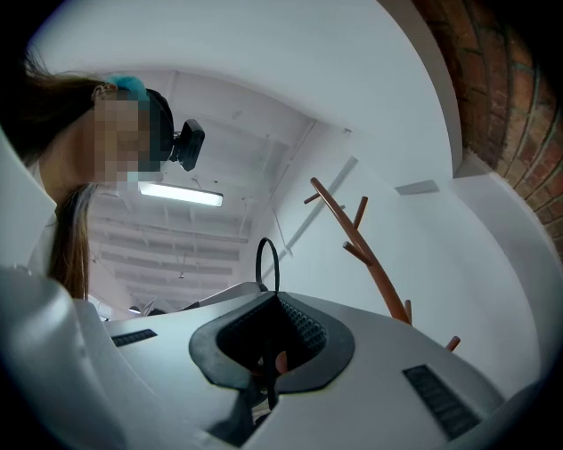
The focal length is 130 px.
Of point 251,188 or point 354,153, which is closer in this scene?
point 354,153

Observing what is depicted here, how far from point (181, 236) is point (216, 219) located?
0.948 meters

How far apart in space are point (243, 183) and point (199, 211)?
1.074 m

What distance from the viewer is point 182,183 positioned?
68.27 inches

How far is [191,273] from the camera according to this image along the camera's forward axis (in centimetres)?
354.4

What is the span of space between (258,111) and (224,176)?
3.420ft

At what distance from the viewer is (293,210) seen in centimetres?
161.4

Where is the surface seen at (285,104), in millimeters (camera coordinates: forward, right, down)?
(1286, 46, -1446)

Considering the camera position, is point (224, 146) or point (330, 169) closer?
point (330, 169)

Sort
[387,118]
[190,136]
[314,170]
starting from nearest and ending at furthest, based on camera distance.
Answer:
[190,136] < [387,118] < [314,170]

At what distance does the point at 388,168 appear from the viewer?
60.1cm

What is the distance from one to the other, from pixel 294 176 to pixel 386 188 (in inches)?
45.49

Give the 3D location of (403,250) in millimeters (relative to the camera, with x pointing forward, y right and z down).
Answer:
(599, 686, 145)

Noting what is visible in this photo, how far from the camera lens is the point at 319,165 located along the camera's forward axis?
1.287m

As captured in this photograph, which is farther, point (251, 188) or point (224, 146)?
point (251, 188)

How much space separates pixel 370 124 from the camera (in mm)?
555

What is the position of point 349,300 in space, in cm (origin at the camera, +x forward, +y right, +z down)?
(84.4, 49.5, 55.0)

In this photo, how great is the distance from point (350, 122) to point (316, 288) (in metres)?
1.383

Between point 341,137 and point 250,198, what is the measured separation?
1.724 meters

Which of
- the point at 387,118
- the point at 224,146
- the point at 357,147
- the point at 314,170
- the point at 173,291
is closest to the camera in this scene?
the point at 387,118

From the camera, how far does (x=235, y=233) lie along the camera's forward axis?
288.9 cm

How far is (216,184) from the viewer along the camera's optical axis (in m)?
1.991

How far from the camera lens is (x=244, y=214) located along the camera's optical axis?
2.614m
